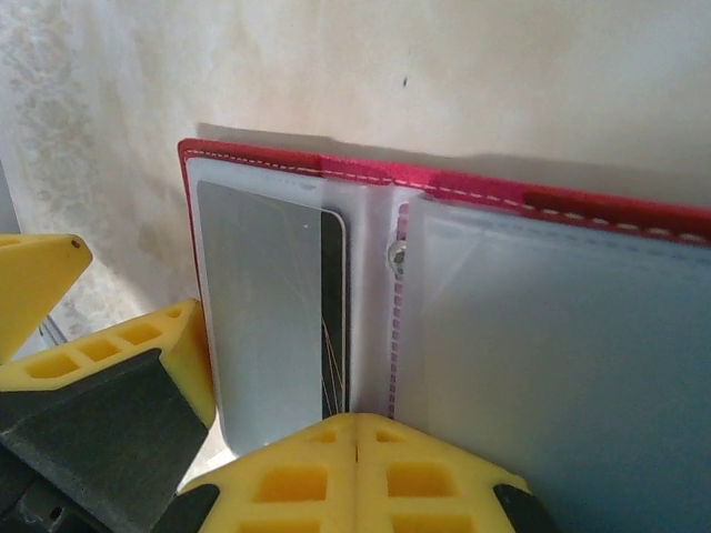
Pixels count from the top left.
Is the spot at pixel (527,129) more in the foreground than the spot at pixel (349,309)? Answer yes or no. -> yes
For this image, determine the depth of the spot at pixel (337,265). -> 8.7 centimetres
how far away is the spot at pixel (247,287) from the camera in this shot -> 11.0 centimetres
